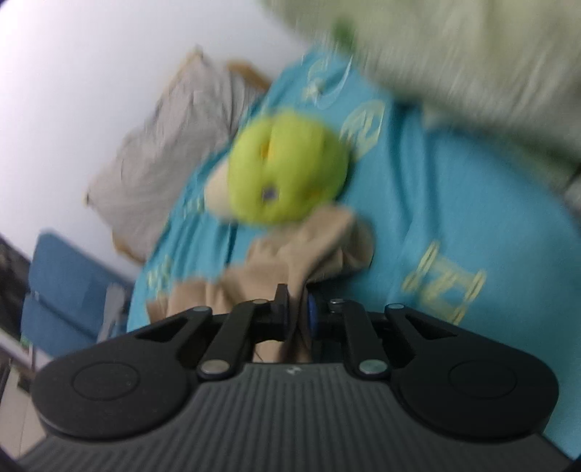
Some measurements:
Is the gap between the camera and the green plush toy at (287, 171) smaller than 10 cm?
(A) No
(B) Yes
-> (A) No
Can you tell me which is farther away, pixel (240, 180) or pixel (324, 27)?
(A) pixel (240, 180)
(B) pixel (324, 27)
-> (A) pixel (240, 180)
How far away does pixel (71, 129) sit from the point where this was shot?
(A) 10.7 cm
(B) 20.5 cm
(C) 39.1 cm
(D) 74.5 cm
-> (D) 74.5 cm
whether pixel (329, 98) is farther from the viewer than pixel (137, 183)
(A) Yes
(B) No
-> (B) No
